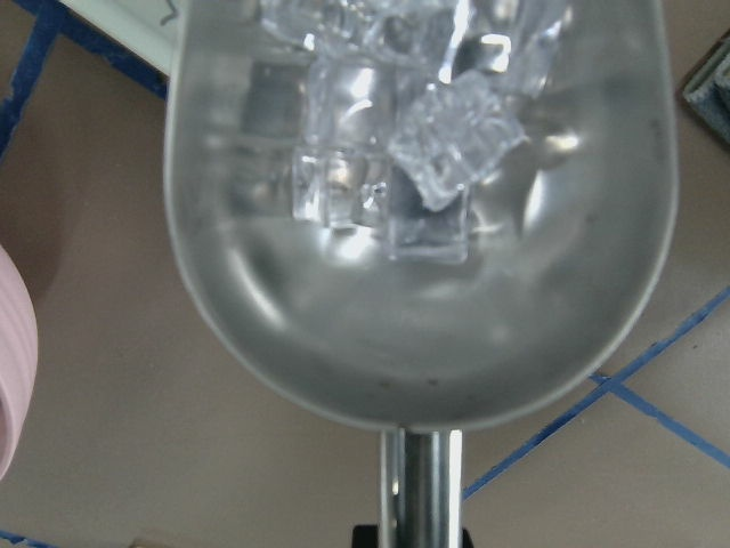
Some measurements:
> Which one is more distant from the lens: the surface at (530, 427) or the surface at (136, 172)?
surface at (530, 427)
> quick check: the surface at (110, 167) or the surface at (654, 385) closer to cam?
surface at (110, 167)
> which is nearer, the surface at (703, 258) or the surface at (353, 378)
surface at (353, 378)
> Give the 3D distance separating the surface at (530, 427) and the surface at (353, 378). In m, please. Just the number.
0.292
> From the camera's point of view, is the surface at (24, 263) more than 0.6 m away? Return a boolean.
False
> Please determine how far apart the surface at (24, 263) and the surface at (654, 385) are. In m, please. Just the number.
0.415
